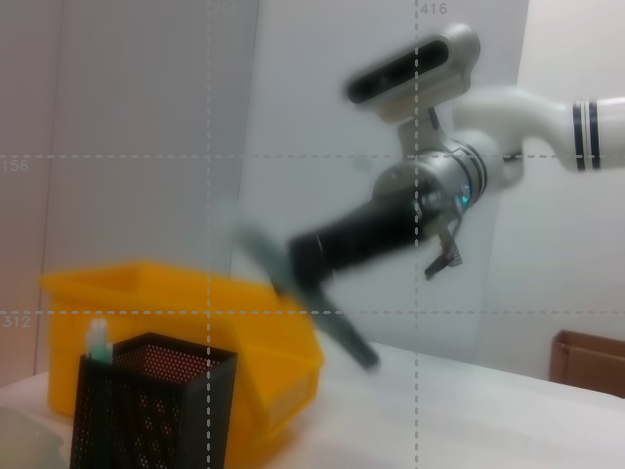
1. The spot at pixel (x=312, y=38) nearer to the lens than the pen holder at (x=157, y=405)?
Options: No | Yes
No
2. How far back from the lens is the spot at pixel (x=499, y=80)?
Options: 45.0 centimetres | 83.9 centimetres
83.9 centimetres
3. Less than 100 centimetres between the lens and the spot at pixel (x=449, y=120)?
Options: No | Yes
Yes
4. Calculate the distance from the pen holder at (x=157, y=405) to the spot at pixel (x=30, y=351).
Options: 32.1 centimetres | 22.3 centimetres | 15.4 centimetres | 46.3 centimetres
32.1 centimetres
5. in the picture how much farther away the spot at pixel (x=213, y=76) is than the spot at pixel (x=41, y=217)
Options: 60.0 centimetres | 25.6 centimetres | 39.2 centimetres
25.6 centimetres
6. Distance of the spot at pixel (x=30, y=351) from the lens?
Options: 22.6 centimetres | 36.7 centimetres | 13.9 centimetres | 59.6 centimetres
59.6 centimetres
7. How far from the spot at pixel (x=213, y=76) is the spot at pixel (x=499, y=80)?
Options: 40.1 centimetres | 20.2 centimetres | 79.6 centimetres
40.1 centimetres
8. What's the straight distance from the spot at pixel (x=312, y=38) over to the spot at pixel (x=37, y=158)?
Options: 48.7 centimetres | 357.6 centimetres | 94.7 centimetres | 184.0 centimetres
48.7 centimetres
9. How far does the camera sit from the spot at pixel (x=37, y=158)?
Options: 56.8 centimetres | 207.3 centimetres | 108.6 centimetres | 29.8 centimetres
56.8 centimetres
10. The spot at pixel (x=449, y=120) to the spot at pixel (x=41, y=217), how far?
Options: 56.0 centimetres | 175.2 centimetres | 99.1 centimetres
56.0 centimetres
